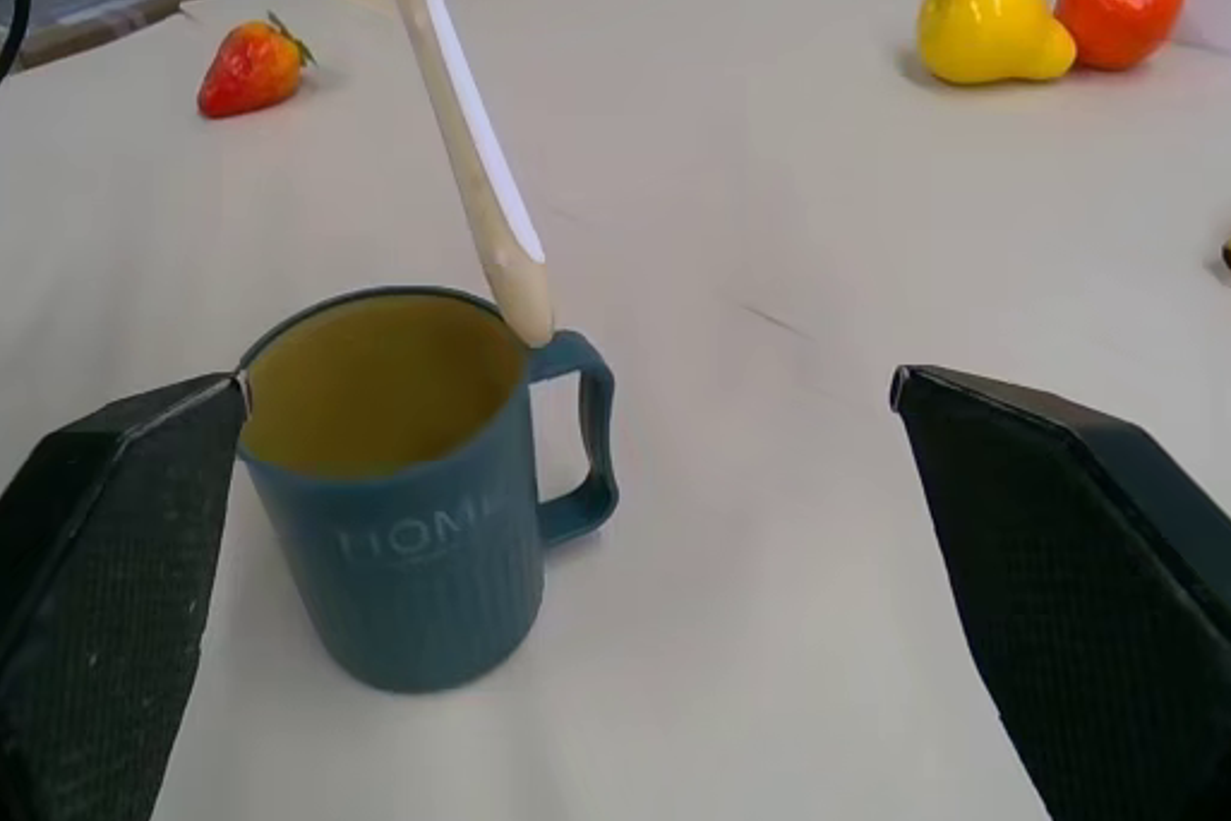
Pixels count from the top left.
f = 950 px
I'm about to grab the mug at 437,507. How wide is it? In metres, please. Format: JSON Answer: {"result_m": 0.098}
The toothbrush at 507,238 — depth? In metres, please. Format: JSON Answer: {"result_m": 0.208}
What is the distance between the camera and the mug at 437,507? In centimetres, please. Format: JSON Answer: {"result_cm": 21.5}
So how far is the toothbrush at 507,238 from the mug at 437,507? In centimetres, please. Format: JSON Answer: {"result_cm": 6.3}
